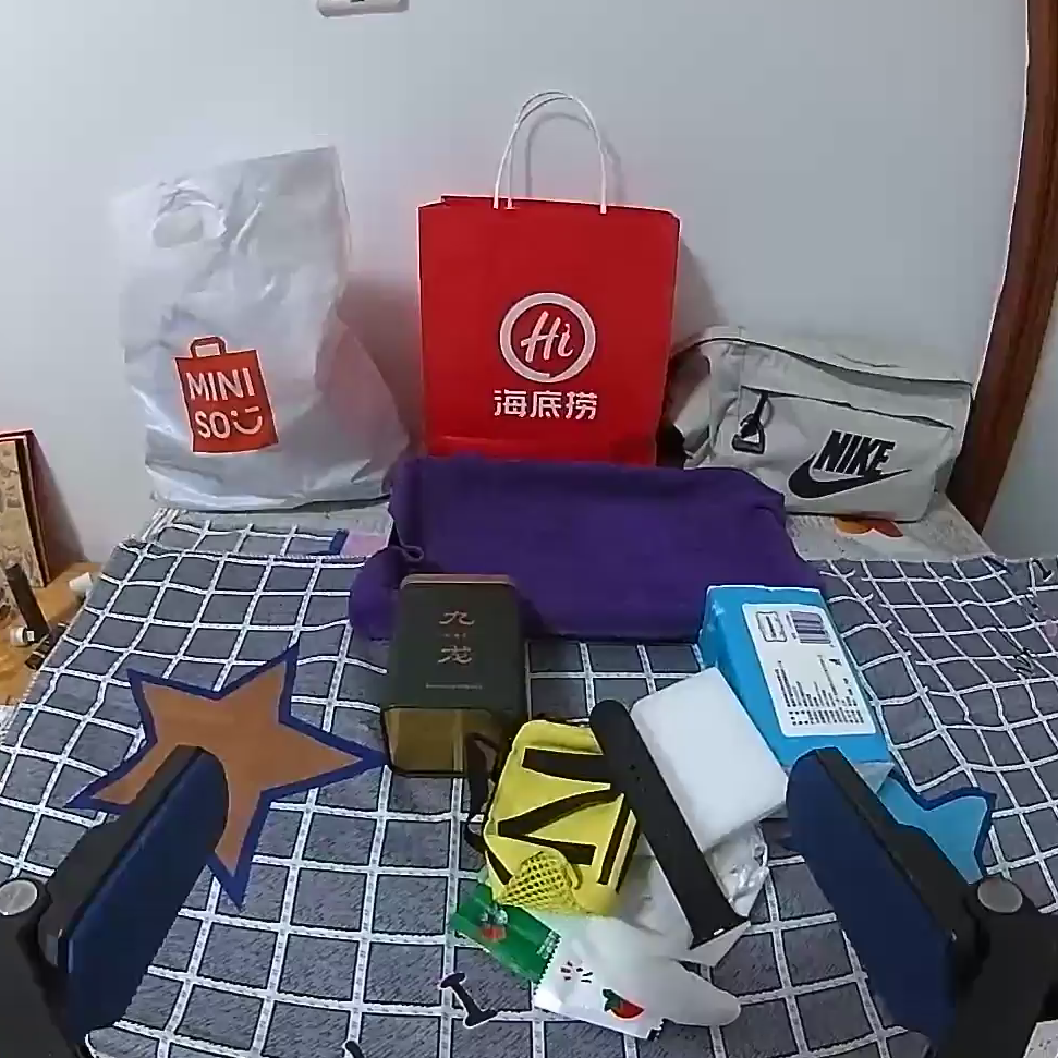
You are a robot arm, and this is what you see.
Is the arm less likely to bump nearby things while moving the dark box at [455, 668] than while moving the white Miniso bag at [268, 406]? Format: JSON
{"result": "yes"}
To reach the white Miniso bag at [268, 406] from the image centre, should the gripper move away from or towards the image's right edge? Format: JSON
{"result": "away from"}
Which side of the photo is the white sponge block at [716, 761] not on, right or left? Format: JSON
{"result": "left"}
Sweeping sideways from the photo's centre, which direction gets you to the white Miniso bag at [268, 406] before you hit the edge, right or left? Format: JSON
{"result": "left"}
